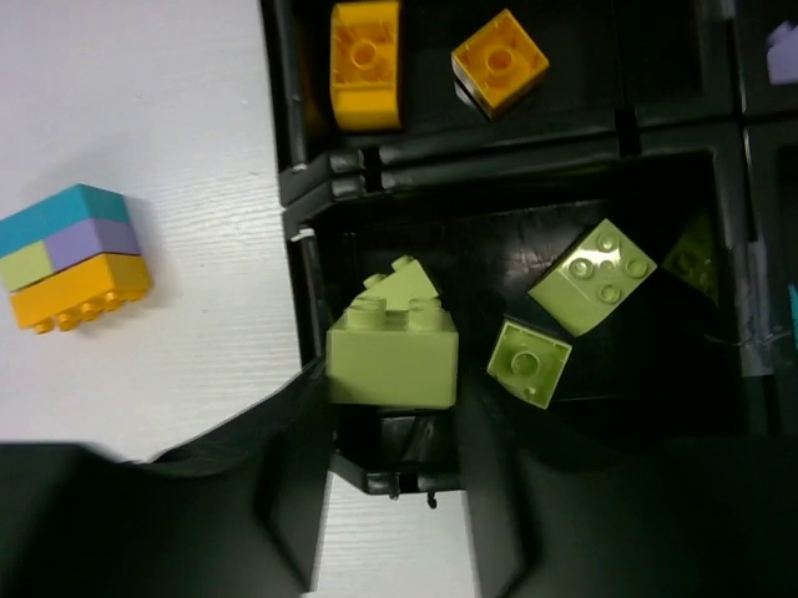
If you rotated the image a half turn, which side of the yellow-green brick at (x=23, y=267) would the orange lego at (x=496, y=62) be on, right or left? left
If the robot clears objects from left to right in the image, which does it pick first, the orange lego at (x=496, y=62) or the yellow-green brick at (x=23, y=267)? the yellow-green brick
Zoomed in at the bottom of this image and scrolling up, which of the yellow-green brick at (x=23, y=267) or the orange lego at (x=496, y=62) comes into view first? the yellow-green brick
